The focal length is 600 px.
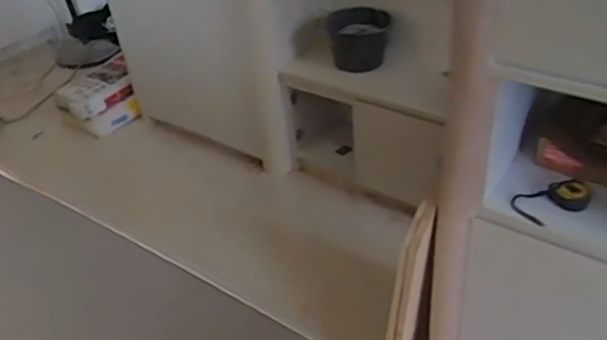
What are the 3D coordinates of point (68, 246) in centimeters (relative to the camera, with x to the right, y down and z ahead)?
(-43.8, 14.2, 111.8)

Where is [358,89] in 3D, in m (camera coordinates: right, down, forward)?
(0.207, -0.304, 2.251)

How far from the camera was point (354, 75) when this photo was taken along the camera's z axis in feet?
7.768

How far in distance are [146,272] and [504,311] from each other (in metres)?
0.816

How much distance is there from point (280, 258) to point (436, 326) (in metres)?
0.744

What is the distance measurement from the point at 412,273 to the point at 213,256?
1025mm

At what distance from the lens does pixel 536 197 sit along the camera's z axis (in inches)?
48.20

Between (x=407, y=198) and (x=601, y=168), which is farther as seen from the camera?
(x=407, y=198)

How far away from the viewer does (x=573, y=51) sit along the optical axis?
932mm

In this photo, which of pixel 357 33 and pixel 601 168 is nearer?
pixel 601 168

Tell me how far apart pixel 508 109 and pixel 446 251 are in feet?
1.262

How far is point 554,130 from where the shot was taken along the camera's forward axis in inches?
51.22

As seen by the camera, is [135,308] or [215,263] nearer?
[135,308]

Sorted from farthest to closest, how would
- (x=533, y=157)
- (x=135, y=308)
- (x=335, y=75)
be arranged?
1. (x=335, y=75)
2. (x=533, y=157)
3. (x=135, y=308)

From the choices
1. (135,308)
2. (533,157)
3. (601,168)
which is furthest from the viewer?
(533,157)

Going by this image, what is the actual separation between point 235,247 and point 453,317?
945mm

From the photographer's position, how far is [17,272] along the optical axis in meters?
1.104

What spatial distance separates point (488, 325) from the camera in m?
1.425

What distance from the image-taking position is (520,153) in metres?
1.349

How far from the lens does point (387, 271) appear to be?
204.2cm

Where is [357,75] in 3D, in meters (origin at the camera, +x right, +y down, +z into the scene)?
(0.214, -0.373, 2.371)

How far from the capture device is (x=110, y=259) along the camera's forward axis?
1102mm

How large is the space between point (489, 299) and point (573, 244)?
278 mm
